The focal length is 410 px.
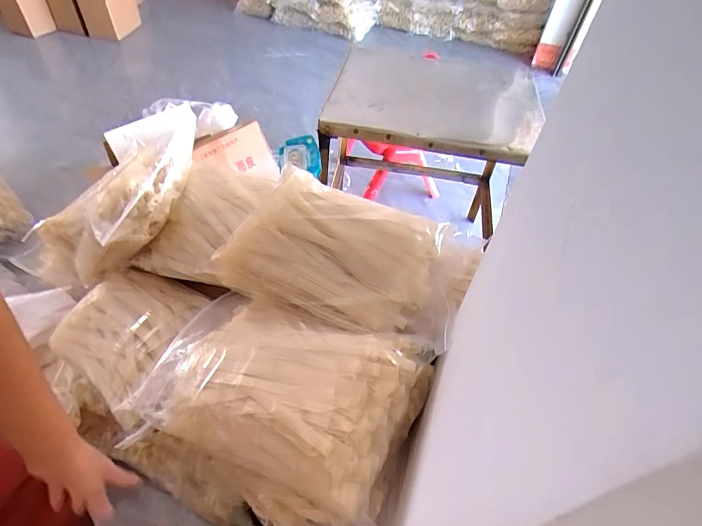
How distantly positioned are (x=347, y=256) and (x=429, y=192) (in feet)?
3.481

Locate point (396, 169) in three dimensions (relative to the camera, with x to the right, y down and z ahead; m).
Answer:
(0.167, -0.347, 1.506)

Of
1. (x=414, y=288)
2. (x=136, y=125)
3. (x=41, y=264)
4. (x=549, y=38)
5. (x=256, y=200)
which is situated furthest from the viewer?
(x=549, y=38)

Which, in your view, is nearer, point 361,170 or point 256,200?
point 256,200

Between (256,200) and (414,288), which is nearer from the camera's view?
(414,288)

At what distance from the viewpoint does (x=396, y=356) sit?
62.8cm

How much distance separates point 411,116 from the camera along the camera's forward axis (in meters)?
1.039

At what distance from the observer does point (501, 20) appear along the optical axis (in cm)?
203.5

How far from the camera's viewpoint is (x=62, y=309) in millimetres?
1034

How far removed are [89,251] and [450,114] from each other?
91.6cm

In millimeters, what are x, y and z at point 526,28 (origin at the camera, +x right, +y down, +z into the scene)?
(893, -1197, 2068)

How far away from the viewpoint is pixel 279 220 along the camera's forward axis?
0.725 m

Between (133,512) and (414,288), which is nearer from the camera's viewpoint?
(414,288)

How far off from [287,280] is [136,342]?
0.364 m

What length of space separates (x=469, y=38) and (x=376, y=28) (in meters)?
0.597

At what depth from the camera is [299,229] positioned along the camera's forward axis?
28.20 inches

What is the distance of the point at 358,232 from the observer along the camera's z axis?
708 mm

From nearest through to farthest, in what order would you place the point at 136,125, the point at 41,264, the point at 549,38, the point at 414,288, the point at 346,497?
the point at 346,497 < the point at 414,288 < the point at 41,264 < the point at 136,125 < the point at 549,38

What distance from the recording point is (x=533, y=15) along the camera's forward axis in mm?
2017

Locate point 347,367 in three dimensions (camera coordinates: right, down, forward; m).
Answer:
(-0.005, 0.156, 0.609)

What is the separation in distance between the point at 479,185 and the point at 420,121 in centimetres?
51.9

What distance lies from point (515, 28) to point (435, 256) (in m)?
1.922

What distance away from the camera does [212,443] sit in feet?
2.002
